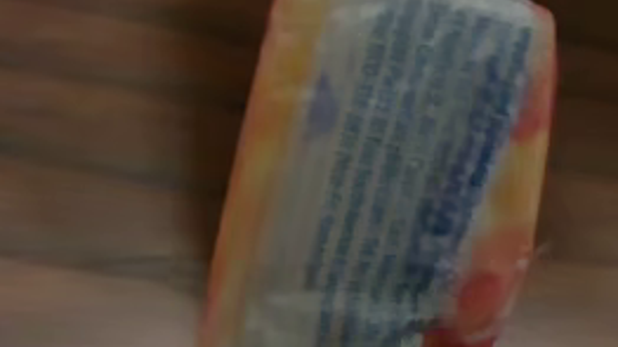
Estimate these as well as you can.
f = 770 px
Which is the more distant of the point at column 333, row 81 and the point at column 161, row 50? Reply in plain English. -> My answer is the point at column 161, row 50.
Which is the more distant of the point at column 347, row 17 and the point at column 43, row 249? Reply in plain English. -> My answer is the point at column 43, row 249.
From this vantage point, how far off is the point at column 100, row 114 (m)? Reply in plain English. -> Roughly 0.124m.
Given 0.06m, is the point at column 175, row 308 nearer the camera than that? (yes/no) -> no
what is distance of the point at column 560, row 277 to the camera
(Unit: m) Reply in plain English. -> Roughly 0.121m from the viewpoint.
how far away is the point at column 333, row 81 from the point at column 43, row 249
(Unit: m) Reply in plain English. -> Around 0.063m.
